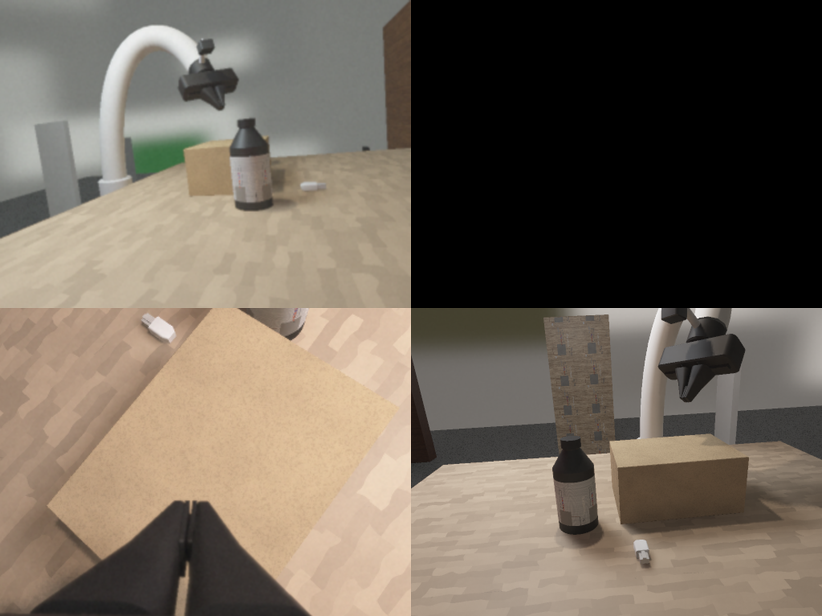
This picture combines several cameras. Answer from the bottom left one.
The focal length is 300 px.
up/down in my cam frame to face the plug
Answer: Up.
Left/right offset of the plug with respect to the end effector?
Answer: 55 mm left.
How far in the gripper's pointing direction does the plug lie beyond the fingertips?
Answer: Around 254 mm.
